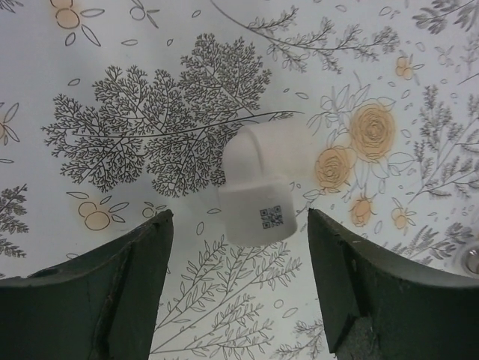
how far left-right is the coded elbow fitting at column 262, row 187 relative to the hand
1.1 centimetres to the right to line up with the coded elbow fitting at column 262, row 187.

